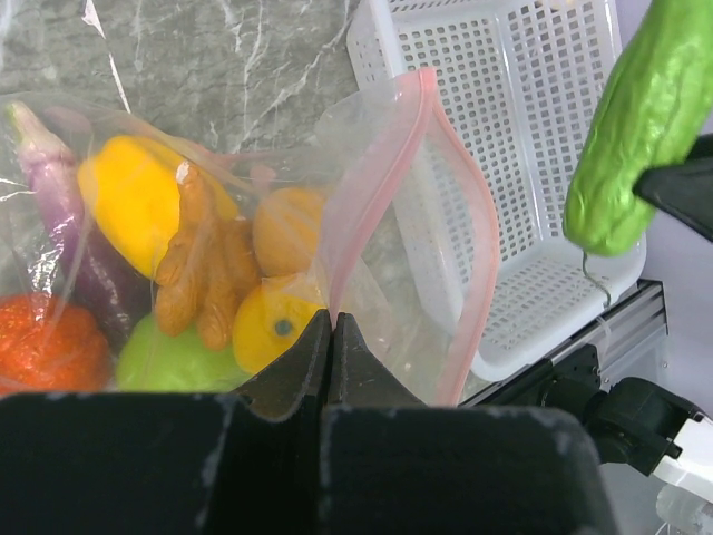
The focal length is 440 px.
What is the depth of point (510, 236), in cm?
49.7
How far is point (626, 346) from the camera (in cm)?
64.6
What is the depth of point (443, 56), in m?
0.425
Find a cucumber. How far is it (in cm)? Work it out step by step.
Position in the image: (652, 112)
Edges: (600, 102), (690, 147)
Apparent size = sqrt((690 - 600)^2 + (147 - 102)^2) = 101 px
Real size ≈ 4.4 cm
Depth = focal length * real size / apparent size = 440 * 4.4 / 101 = 19.2 cm
